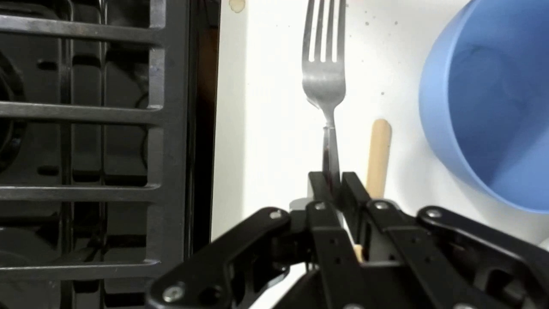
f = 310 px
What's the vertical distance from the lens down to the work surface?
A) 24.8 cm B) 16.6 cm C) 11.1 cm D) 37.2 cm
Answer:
A
